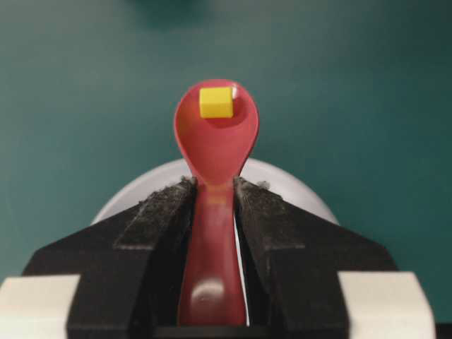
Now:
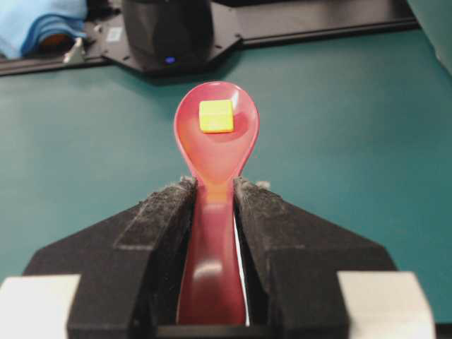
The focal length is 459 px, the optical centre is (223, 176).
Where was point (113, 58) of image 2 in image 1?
out of view
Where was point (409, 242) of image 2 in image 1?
[445, 191]
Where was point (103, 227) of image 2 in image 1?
on the gripper
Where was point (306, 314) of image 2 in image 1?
on the gripper
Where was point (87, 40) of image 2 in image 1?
out of view
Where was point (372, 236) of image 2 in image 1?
[400, 184]
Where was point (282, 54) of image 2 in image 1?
out of view
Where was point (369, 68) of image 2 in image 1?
out of view
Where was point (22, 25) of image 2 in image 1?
out of view
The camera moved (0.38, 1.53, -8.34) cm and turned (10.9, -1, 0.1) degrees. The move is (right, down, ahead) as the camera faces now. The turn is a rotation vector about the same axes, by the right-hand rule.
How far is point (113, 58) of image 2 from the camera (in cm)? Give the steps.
In image 1: out of view, so can't triangulate
Depth ~ 62.5 cm
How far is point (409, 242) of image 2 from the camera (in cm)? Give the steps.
In image 1: (445, 191)
Lens distortion: small
With the camera's turn undone = (445, 191) rotated by (-10.9, 1, -0.1) degrees = (461, 280)
Parallax in x = 461 - 409 = 52 px
Pixels from centre = 461 - 223 = 238 px
Depth = (focal length * move right - pixels from centre * move ahead) / parallax = (459 * 0.38 - 238 * (-8.34)) / 52 = (174.42 - (-1984.92)) / 52 = 2159.34 / 52 = 41.5 cm
